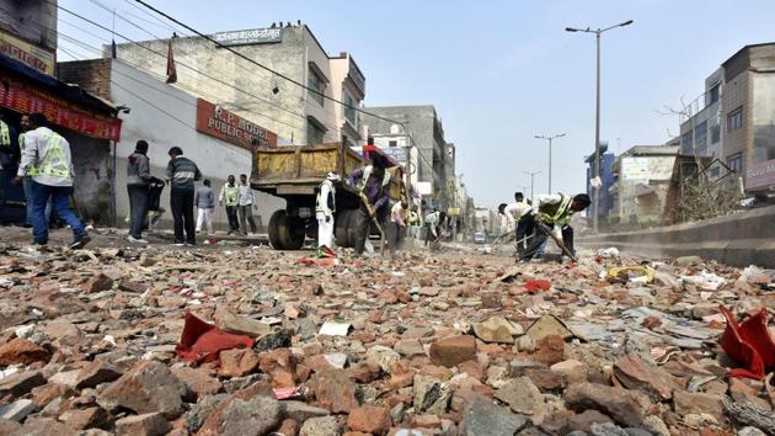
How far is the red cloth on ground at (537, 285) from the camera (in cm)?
399.2
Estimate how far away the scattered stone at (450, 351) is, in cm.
204.3
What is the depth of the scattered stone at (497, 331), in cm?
237.5
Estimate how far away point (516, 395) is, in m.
1.682
